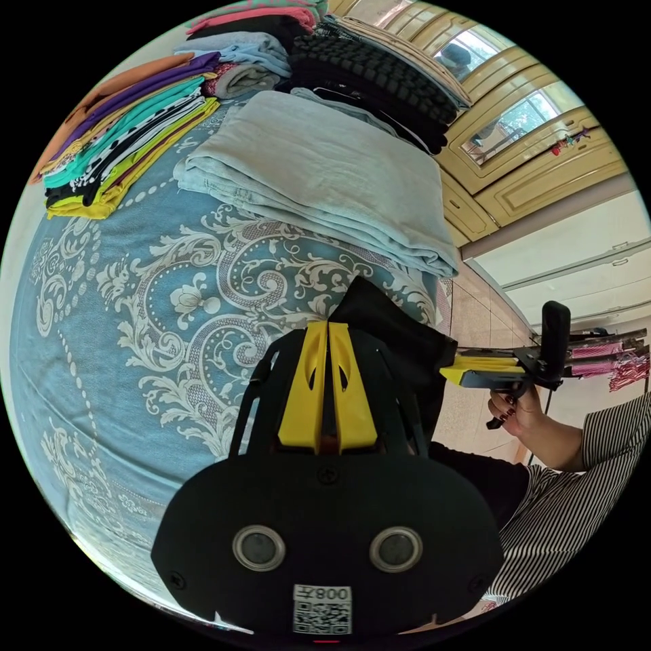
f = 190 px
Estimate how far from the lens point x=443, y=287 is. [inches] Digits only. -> 54.6
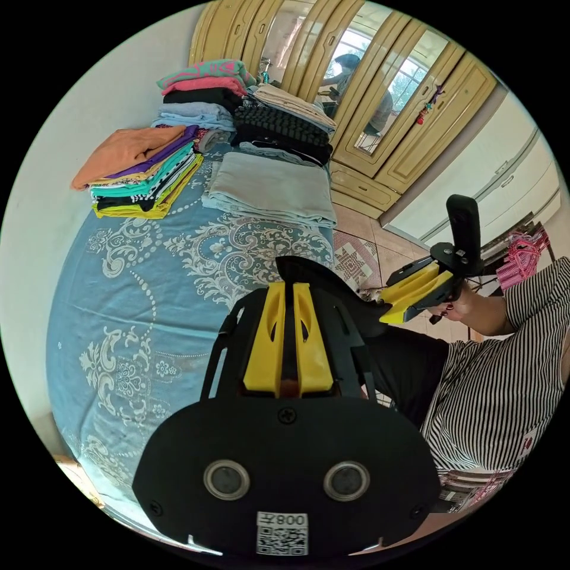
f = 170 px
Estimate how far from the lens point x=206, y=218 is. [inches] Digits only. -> 22.2
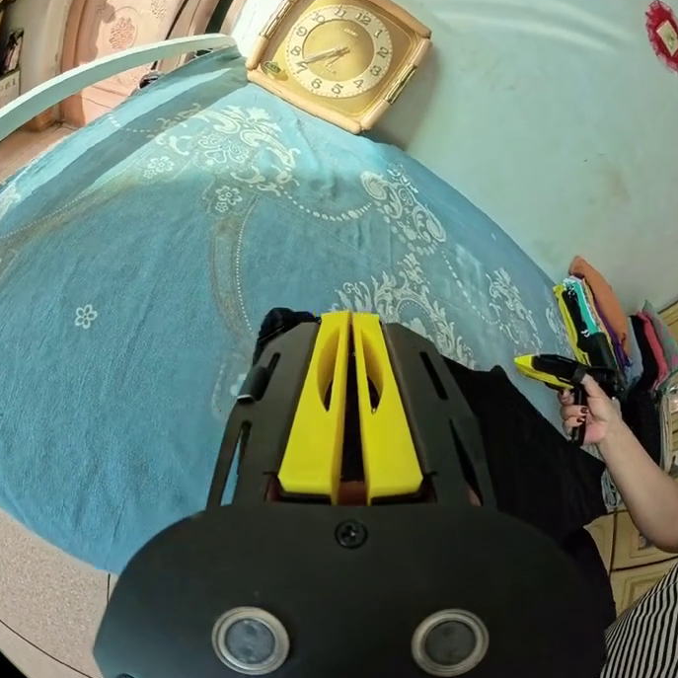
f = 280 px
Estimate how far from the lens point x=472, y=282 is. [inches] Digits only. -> 29.4
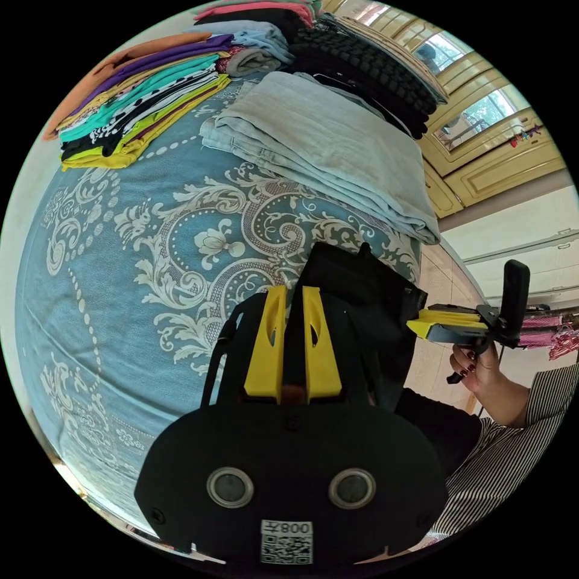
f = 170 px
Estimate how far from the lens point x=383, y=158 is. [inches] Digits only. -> 11.2
